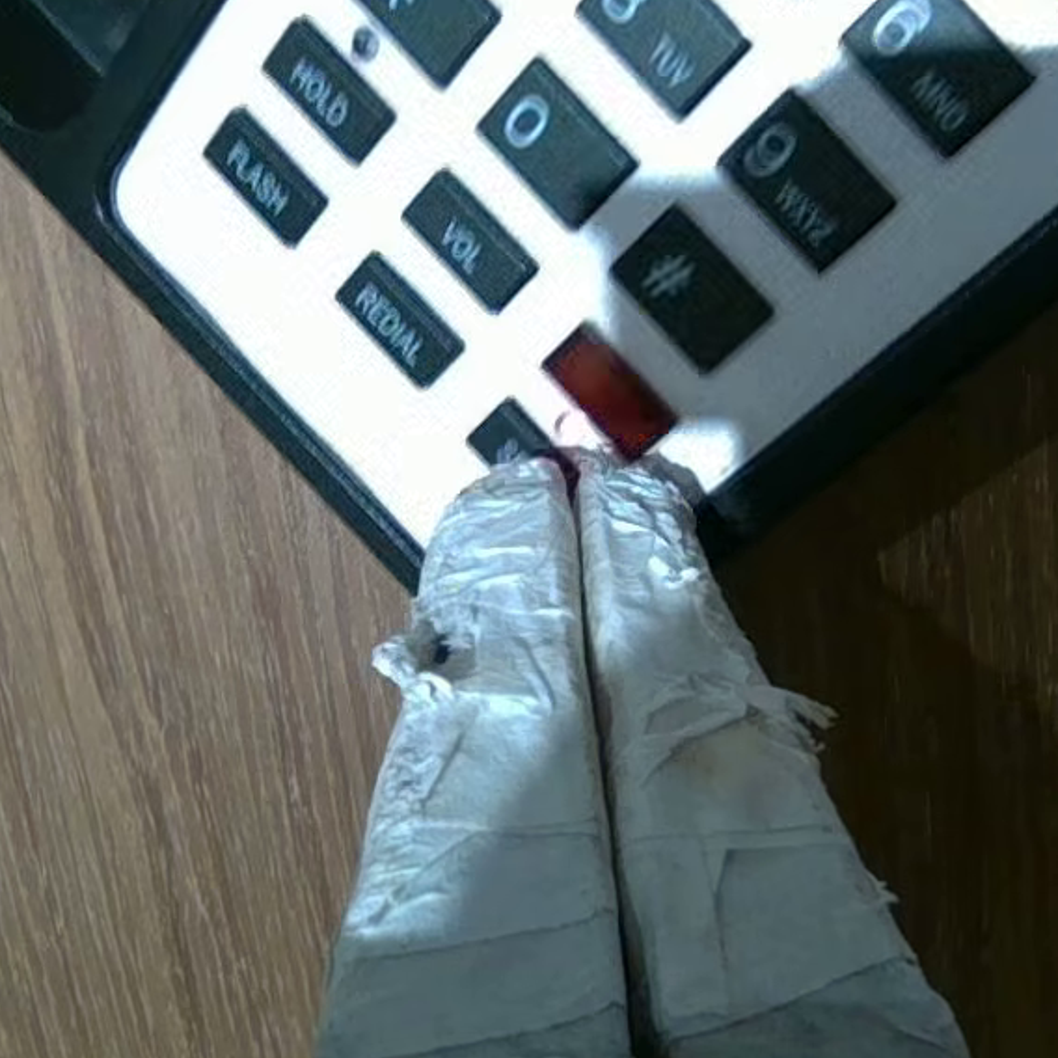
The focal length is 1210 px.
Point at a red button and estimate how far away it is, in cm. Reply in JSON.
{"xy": [608, 386], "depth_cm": 12.8}
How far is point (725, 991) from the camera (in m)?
0.075
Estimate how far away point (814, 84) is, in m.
0.110
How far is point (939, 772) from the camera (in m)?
0.166
